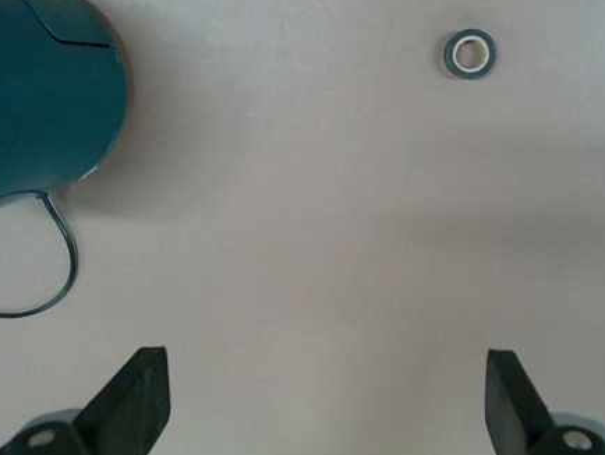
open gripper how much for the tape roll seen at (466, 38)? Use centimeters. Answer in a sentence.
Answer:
I'd put it at 5.5 centimeters.
